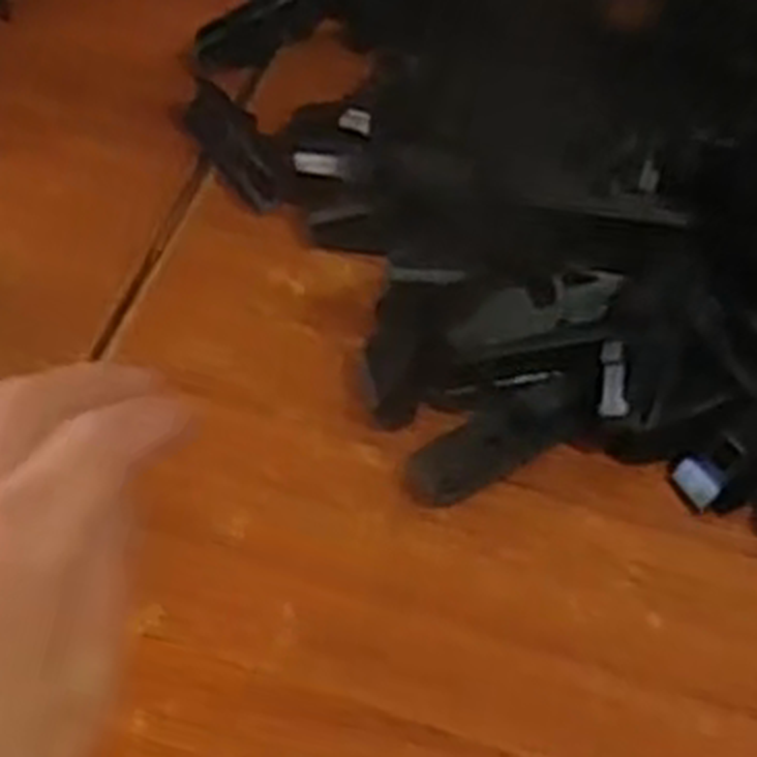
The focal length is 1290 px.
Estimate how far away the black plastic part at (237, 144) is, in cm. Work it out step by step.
Endpoints: (195, 82), (287, 195)
True size ≈ 6.0 cm
Size in pixels = sqrt((287 - 195)^2 + (195 - 82)^2) = 146 px
Distance = focal length * true size / size in pixels = 1290 * 6.0 / 146 = 53.0 cm
